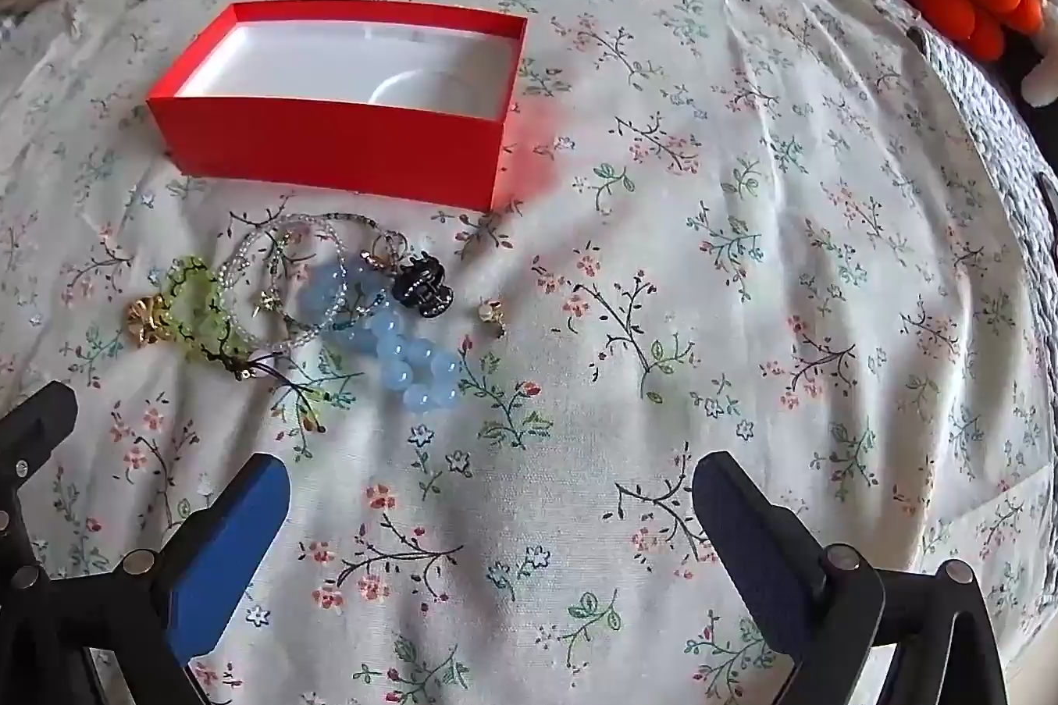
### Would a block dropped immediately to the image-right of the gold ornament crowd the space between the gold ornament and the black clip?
yes

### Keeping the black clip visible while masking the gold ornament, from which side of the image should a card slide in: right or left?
left

